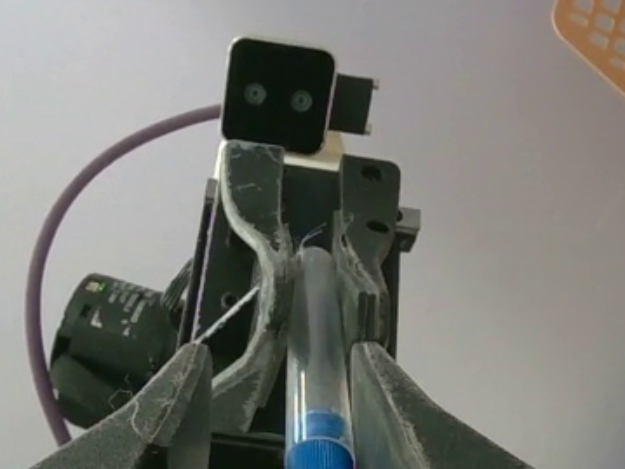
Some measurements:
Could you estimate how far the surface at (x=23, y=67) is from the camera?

It's 699mm away.

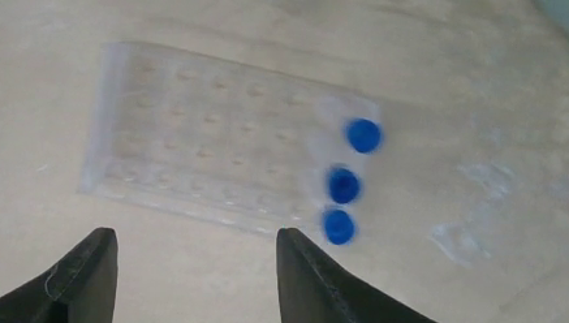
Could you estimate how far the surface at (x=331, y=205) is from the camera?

It's 317mm away.

